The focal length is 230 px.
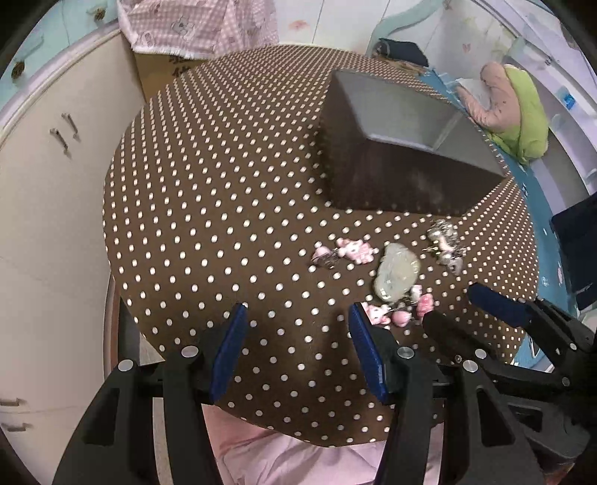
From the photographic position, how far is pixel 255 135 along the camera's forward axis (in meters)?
0.186

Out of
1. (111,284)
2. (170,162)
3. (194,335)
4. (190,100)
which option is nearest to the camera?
(194,335)

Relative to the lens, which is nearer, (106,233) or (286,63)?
(106,233)

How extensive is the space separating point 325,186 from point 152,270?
0.139m

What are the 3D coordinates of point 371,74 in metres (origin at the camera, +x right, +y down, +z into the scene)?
(0.121, -0.296, 0.290)

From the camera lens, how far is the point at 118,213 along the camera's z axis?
139 mm

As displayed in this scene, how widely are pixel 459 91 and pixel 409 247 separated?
1.659 m

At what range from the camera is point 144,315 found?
0.383ft

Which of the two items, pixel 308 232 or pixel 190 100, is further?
pixel 190 100

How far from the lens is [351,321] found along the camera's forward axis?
0.113 meters

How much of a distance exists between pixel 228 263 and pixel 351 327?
8.2 centimetres

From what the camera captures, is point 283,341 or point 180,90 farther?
point 180,90

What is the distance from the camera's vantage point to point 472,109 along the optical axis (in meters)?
0.923

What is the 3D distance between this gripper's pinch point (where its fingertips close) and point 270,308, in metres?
0.017

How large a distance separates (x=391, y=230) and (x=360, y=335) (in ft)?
0.321

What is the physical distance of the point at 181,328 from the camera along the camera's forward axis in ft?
0.390

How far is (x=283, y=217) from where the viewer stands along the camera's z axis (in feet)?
0.515

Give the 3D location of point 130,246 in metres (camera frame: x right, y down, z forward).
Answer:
(-0.120, -0.003, 0.132)

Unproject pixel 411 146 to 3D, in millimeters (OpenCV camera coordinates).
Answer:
(62, -58, 108)

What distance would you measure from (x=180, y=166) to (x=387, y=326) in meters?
0.197

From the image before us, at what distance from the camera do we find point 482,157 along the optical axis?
149mm

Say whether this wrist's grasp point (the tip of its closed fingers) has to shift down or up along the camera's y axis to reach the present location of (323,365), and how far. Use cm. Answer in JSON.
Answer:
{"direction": "down", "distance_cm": 3.2}

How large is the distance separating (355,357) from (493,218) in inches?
9.27

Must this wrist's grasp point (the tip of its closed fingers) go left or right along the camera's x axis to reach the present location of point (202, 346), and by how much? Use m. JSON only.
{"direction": "left", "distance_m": 0.038}

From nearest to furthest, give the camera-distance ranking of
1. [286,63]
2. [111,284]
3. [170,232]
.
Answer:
[170,232], [286,63], [111,284]

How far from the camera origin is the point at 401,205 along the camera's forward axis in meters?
0.165

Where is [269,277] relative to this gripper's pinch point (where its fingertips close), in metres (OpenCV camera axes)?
(-0.018, -0.018, 0.009)
